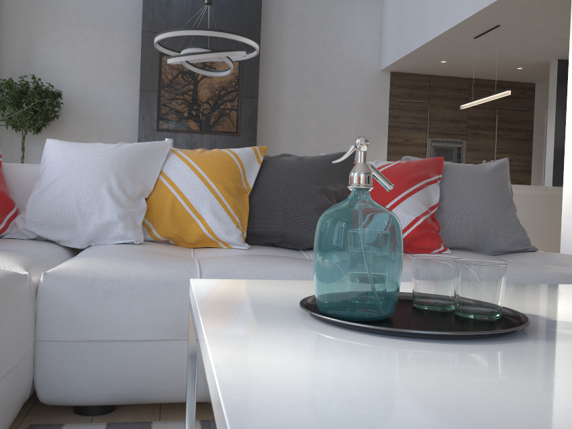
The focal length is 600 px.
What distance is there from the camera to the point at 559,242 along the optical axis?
5533 mm

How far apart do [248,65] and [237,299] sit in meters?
7.00

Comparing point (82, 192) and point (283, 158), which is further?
point (283, 158)

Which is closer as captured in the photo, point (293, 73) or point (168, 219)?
point (168, 219)

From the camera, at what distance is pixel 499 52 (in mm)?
7128

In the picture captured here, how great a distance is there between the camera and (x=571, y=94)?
171 inches

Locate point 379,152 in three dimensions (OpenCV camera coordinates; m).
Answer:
(1.31, -0.88, 8.36)

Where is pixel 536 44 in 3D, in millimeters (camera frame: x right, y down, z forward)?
(2826, -1921, 6759)

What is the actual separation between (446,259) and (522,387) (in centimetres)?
38

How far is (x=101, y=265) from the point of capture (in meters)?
1.59

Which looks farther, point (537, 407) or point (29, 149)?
point (29, 149)

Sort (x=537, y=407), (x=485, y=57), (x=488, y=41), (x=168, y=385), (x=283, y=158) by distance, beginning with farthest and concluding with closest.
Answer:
1. (x=485, y=57)
2. (x=488, y=41)
3. (x=283, y=158)
4. (x=168, y=385)
5. (x=537, y=407)

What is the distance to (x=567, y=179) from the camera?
435 centimetres

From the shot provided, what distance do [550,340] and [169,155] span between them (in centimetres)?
182

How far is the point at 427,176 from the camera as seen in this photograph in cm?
247

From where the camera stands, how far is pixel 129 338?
5.08 feet

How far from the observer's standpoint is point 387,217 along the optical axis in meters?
0.83

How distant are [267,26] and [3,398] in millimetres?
7404

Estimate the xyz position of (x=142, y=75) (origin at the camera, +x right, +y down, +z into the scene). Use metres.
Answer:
(-1.79, -1.74, 7.40)

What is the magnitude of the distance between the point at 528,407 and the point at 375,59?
8.22m

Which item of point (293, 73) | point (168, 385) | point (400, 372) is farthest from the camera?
point (293, 73)

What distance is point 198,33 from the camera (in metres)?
5.21

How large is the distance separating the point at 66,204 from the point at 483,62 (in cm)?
671
